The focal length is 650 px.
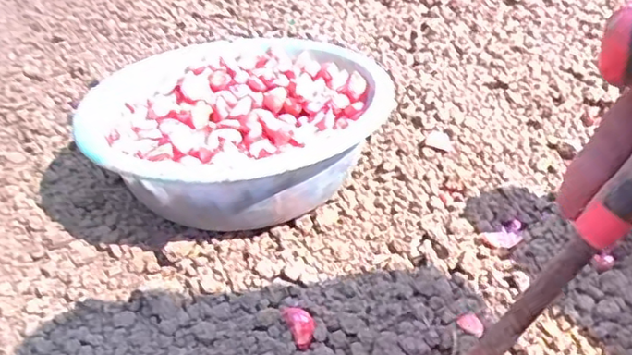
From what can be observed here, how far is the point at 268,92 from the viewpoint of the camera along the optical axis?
73.9cm

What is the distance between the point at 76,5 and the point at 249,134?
0.783 metres

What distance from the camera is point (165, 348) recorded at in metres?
0.547

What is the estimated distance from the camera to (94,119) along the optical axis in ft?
2.320

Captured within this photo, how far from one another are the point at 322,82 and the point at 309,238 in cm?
18.8

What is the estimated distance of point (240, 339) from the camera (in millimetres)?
542

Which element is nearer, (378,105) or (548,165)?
(378,105)

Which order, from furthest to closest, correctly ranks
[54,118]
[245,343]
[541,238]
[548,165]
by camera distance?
[54,118] > [548,165] > [541,238] > [245,343]

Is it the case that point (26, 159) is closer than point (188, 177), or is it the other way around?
point (188, 177)

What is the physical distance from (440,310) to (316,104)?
271mm

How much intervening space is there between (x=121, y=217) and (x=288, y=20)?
1.912ft

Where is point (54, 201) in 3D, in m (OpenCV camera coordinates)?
(-0.292, 0.026, 0.725)

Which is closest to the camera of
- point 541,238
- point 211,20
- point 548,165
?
point 541,238

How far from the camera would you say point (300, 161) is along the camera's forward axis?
0.560 m

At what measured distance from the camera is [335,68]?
0.741m

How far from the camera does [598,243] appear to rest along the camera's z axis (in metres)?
0.233

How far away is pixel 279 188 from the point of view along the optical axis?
0.585m

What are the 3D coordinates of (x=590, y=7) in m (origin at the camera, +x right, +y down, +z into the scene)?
(0.456, -0.281, 1.078)

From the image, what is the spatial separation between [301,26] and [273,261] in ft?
1.998

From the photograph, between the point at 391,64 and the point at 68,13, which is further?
the point at 68,13

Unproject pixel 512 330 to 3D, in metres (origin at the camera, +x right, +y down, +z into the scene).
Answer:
(0.076, 0.059, 0.252)

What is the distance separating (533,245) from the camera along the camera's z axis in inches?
23.86

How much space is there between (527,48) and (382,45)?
0.699 ft
